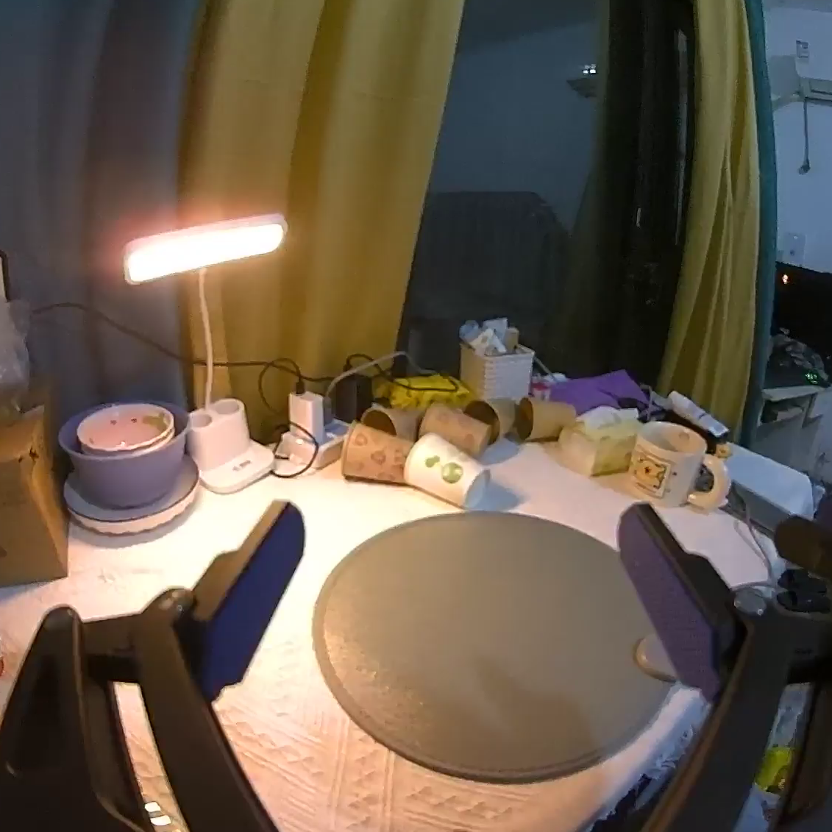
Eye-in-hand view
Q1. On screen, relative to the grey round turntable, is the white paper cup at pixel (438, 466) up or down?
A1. Up.

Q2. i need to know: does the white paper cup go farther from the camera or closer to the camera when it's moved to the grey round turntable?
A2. Closer.

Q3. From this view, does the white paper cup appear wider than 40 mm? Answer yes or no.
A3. Yes.

